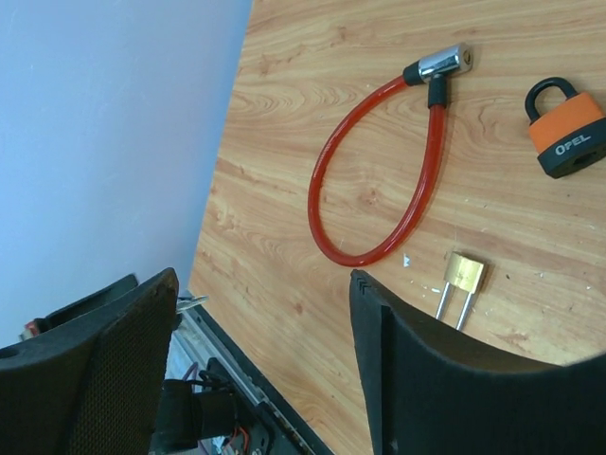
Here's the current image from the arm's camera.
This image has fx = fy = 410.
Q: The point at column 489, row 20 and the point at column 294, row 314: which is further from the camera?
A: point at column 294, row 314
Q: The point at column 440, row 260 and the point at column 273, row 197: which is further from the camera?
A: point at column 273, row 197
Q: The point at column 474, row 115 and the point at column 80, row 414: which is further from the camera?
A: point at column 474, row 115
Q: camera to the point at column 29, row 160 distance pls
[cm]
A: 62.9
